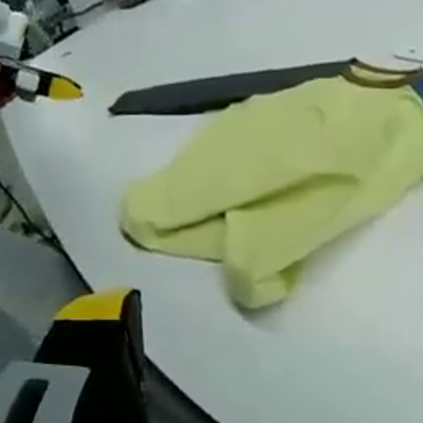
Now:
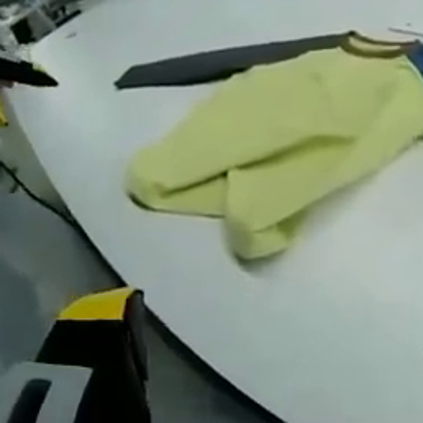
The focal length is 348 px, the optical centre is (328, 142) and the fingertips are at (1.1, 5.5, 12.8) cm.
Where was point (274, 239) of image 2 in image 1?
[276, 288]
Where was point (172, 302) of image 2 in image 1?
[170, 349]
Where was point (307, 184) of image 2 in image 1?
[309, 228]
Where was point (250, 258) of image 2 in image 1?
[250, 307]
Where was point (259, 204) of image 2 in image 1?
[260, 249]
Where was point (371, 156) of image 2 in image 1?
[376, 197]
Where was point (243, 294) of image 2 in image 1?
[243, 342]
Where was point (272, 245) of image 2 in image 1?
[274, 294]
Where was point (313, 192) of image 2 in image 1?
[316, 237]
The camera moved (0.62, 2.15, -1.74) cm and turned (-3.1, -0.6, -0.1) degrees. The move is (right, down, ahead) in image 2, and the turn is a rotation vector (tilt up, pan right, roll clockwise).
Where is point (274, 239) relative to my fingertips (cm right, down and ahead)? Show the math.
In image 1: (276, 288)
Lens distortion: too large to triangulate
Depth by eye ≈ 29.4 cm
Right of the camera ≈ -4.7 cm
Down from the camera ≈ 8.5 cm
Offset = (right, down, depth) − fingertips = (-4.7, 8.5, 29.4) − (1.1, 5.5, 12.8) = (-5.8, 3.0, 16.6) cm
Would the fingertips close on that exact spot? no
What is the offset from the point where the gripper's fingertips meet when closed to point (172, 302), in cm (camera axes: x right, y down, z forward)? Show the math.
In image 1: (170, 349)
Lens distortion: too large to triangulate
Depth by eye ≈ 27.3 cm
Right of the camera ≈ -14.3 cm
Down from the camera ≈ 14.7 cm
Offset = (right, down, depth) − fingertips = (-14.3, 14.7, 27.3) − (1.1, 5.5, 12.8) = (-15.4, 9.2, 14.5) cm
Would the fingertips close on that exact spot? no
